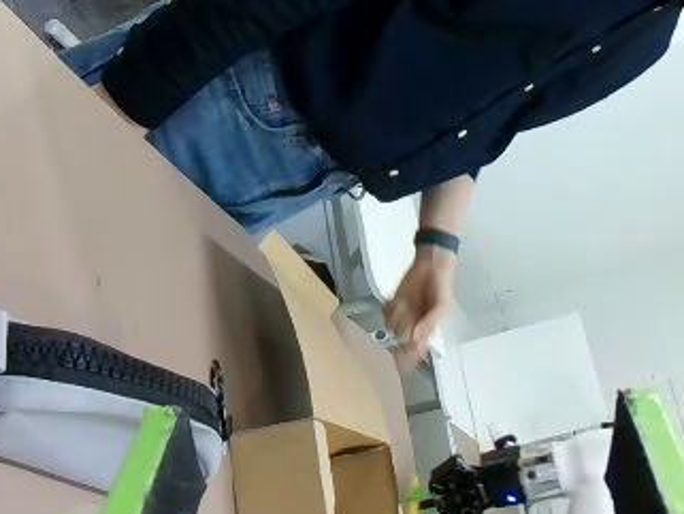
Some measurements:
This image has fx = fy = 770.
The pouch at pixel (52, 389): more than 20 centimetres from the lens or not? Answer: Yep.
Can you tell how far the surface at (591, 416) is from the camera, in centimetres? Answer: 249.5
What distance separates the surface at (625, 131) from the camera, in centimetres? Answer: 277.1
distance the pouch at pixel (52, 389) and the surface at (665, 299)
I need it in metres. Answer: 3.509
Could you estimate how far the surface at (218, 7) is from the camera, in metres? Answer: 0.705
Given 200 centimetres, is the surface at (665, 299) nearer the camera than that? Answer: Nope.
